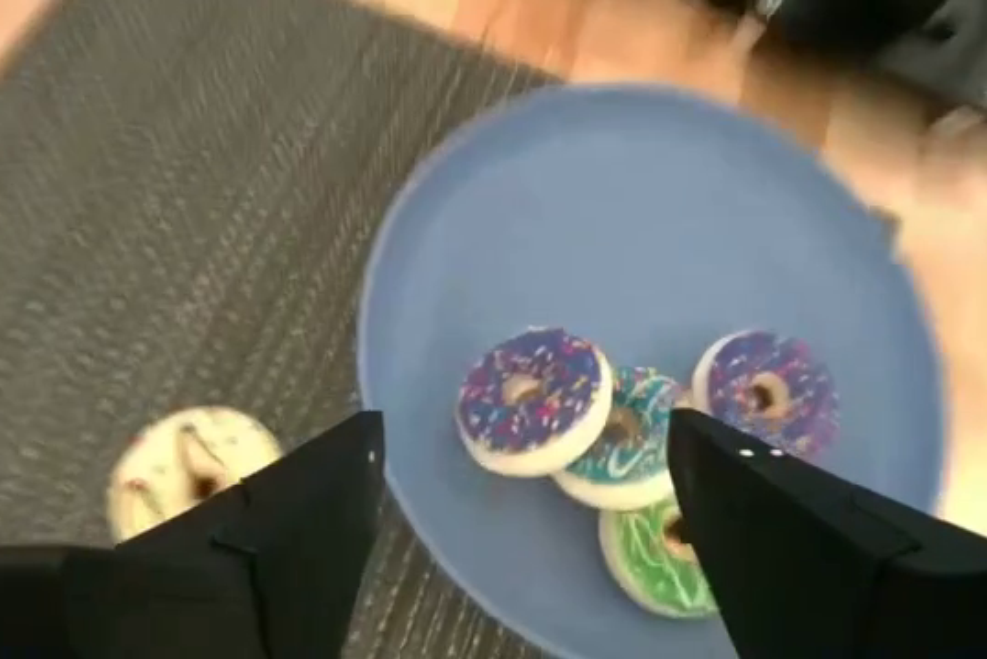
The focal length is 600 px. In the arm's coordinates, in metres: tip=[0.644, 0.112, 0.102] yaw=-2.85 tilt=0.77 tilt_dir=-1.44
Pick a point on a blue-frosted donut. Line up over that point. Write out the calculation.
Blue-frosted donut: pixel (764, 388)
Going straight down, the gripper lands at: (479, 496)
Gap right in the image ≈ 0.086 m
Gap up in the image ≈ 0.032 m
Image right, in the arm's axes = (cos(yaw), sin(yaw)) = (cos(-2.85), sin(-2.85)) = (-0.958, -0.287)
Image up, in the arm's axes = (-sin(yaw), cos(yaw)) = (0.287, -0.958)
Move = gap right * image right + gap up * image up = 0.086 * (-0.958, -0.287) + 0.032 * (0.287, -0.958) = (-0.073, -0.055) m
Goal = tip + move = (0.644, 0.112) + (-0.073, -0.055) = (0.571, 0.057) m
Length of the move = sqrt((-0.073)^2 + (-0.055)^2) = 0.091 m
Lined up to begin with (within 0.02 m)? 0.091 >= 0.02, so no
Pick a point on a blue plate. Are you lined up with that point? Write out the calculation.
Blue plate: pixel (613, 213)
Going straight down, the gripper lands at: (479, 496)
Gap right in the image ≈ 0.047 m
Gap up in the image ≈ 0.098 m
Image right, in the arm's axes = (cos(yaw), sin(yaw)) = (cos(-2.85), sin(-2.85)) = (-0.958, -0.287)
Image up, in the arm's axes = (-sin(yaw), cos(yaw)) = (0.287, -0.958)
Move = gap right * image right + gap up * image up = 0.047 * (-0.958, -0.287) + 0.098 * (0.287, -0.958) = (-0.017, -0.107) m
Goal = tip + move = (0.644, 0.112) + (-0.017, -0.107) = (0.627, 0.005) m
Length of the move = sqrt((-0.017)^2 + (-0.107)^2) = 0.108 m
Lined up (within 0.02 m)? 0.108 >= 0.02, so no
